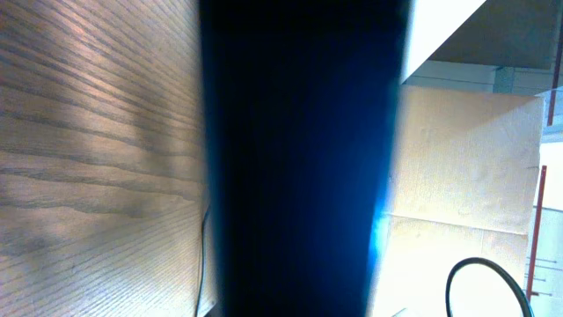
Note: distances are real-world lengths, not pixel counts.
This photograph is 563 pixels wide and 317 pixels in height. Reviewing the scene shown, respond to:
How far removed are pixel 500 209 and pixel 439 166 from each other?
0.727 ft

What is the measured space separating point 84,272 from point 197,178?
0.544ft

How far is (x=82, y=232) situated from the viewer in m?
0.170

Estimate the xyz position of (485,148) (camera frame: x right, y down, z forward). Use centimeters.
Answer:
(63.2, -3.2, 89.0)

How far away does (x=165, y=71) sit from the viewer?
9.21 inches

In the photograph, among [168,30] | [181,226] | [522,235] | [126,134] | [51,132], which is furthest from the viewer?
[522,235]

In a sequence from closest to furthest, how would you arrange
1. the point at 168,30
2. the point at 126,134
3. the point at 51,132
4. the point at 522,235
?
the point at 51,132
the point at 126,134
the point at 168,30
the point at 522,235

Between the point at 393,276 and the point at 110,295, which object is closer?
the point at 110,295

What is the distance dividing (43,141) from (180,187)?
16.0 cm

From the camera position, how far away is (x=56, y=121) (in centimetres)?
14.3

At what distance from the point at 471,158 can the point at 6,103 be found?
1053 mm

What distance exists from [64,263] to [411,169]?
0.932 meters

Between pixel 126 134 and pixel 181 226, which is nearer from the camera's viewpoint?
pixel 126 134

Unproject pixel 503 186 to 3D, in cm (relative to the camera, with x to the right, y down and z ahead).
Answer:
(68.4, 8.6, 88.1)

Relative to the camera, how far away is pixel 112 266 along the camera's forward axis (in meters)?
0.202

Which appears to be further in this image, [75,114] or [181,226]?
[181,226]

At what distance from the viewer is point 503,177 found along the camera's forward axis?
881 millimetres

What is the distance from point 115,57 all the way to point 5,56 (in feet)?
0.212

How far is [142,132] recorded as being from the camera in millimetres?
215

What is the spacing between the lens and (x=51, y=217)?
0.485ft

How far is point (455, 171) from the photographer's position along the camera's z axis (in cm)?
90.3

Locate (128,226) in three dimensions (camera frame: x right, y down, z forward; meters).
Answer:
(-0.117, 0.051, 0.215)

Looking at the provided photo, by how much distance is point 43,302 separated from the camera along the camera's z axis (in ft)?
0.494
